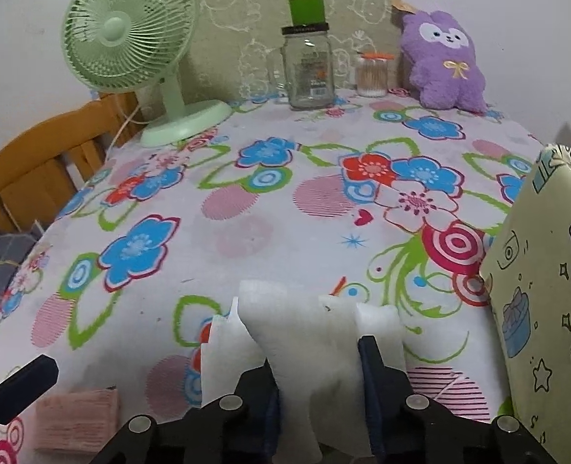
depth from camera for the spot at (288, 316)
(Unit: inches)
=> Around 4.1 in.
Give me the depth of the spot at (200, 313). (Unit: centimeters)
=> Around 17.9 cm.
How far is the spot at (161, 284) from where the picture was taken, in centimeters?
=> Around 20.6 cm.
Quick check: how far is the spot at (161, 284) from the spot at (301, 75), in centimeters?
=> Around 36.0 cm.
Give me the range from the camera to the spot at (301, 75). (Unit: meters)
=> Around 0.412 m.
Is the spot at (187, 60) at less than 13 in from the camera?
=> No.
